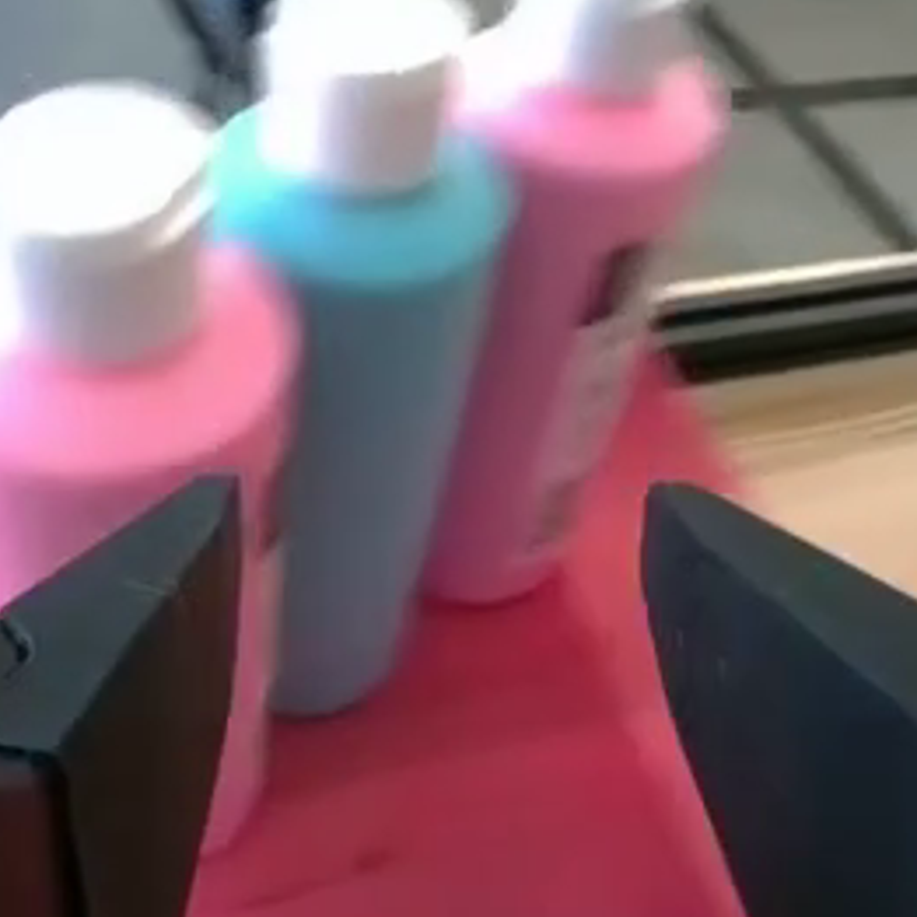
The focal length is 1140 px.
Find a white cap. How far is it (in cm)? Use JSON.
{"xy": [365, 36], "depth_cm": 15.8}
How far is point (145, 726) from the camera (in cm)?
7.3
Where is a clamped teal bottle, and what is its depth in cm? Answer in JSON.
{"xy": [358, 194], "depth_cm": 16.6}
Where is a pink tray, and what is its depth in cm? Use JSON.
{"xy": [474, 834], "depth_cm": 24.1}
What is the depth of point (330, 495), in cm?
20.0
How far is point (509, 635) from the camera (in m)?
0.275
